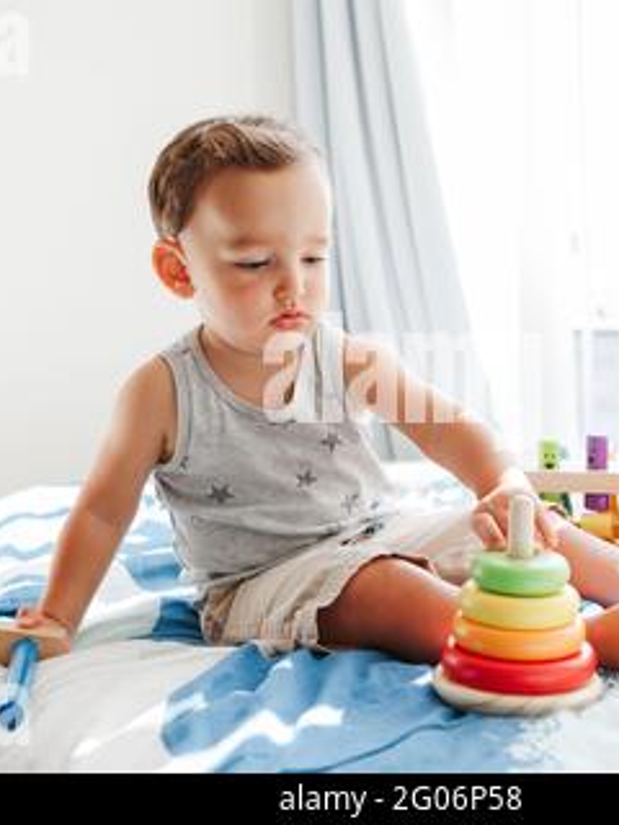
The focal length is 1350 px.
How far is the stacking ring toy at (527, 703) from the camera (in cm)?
102.7
